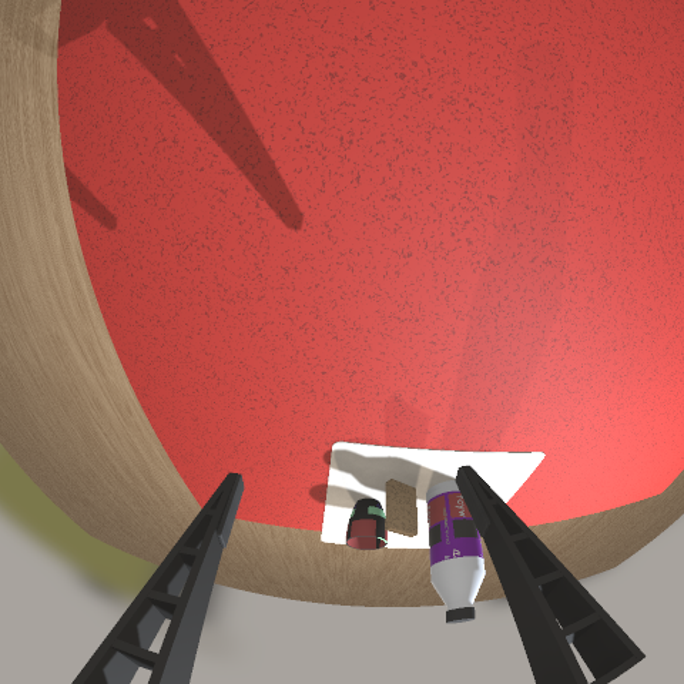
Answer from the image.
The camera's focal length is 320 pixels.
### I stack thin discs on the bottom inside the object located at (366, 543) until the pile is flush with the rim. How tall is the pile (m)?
0.049

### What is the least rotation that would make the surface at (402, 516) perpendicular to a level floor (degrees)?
0

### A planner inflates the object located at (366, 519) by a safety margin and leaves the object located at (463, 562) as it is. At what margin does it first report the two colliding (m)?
0.050

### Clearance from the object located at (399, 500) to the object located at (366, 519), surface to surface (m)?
0.031

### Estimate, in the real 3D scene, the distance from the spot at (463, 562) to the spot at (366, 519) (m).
0.127

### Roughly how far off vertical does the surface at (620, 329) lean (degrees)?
90

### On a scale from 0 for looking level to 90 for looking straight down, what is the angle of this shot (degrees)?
56

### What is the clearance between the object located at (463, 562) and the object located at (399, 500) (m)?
0.017

